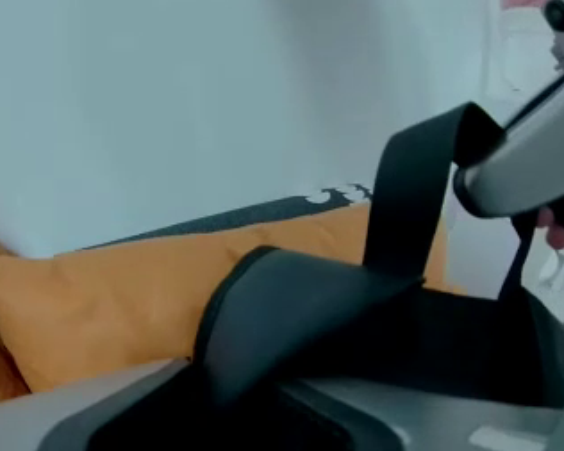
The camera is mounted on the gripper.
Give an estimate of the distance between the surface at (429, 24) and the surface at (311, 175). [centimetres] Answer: 41.5 centimetres.
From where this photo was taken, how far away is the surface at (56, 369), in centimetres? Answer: 12.8 centimetres.
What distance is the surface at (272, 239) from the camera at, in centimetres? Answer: 24.2 centimetres.
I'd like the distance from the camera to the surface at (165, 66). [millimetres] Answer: 257 millimetres.
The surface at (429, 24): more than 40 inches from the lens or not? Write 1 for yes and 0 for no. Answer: 0
